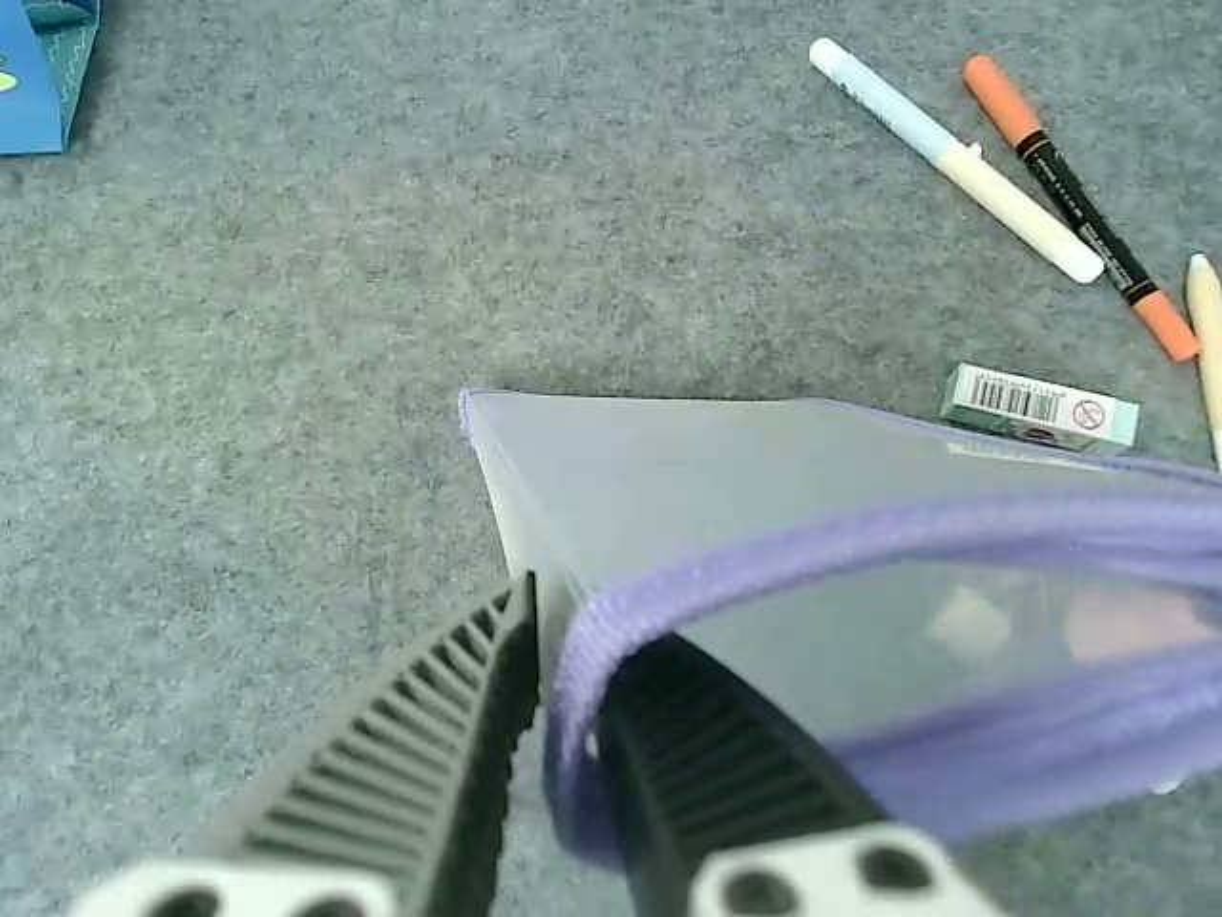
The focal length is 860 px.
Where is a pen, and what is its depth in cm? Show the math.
Pixel: (961, 163)
Edges: (814, 42), (1096, 276)
Size in the image = √((1096 - 814)² + (276 - 42)²) = 366 px
Real size ≈ 14.2 cm
Depth = focal length · real size / size in the image = 860 · 14.2 / 366 = 33.4 cm
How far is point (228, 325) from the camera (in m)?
0.335
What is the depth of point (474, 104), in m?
0.357
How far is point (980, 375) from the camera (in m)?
0.294
